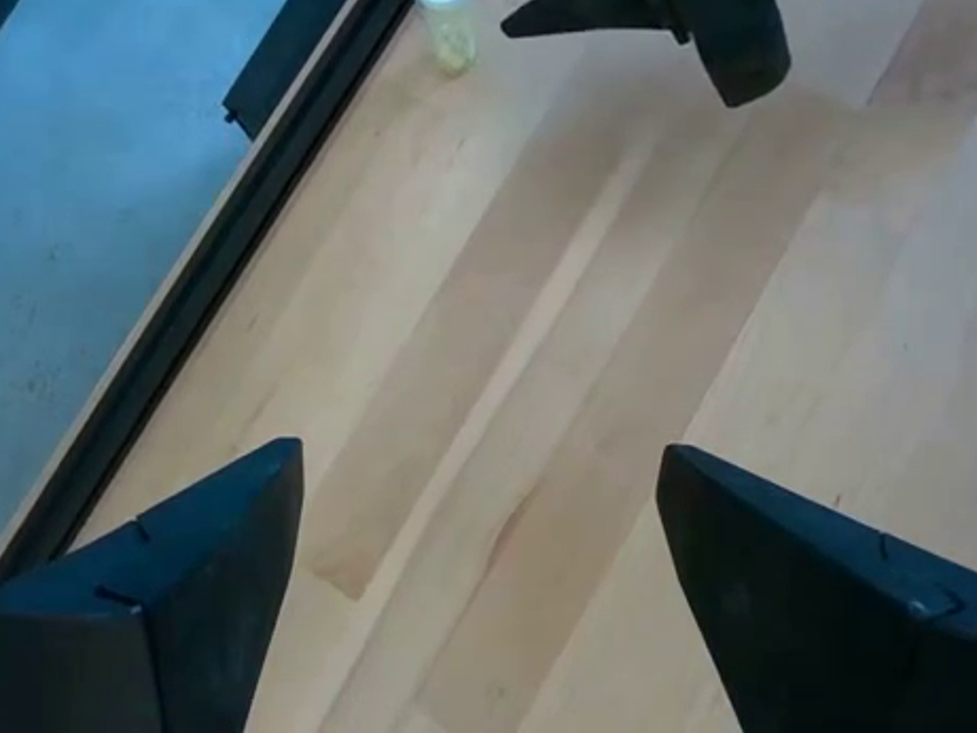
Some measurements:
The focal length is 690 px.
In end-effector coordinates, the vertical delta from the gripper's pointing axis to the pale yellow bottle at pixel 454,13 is 0.100 meters up.
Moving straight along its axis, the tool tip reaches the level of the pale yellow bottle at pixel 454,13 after 0.276 meters.
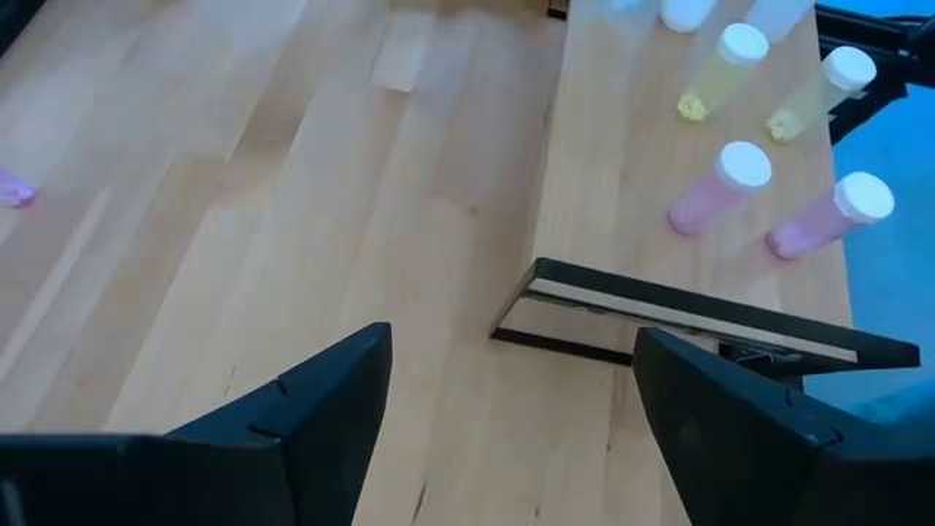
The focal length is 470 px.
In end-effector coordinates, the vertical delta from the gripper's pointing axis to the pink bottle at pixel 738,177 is 0.018 meters up.
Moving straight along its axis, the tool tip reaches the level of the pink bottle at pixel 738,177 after 0.140 meters.
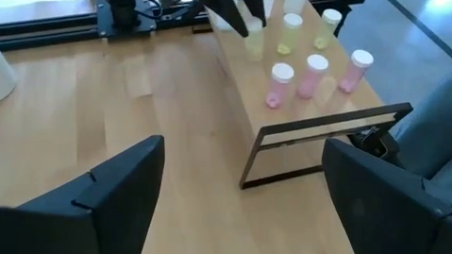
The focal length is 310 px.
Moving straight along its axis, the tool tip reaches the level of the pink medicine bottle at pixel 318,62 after 0.285 meters.
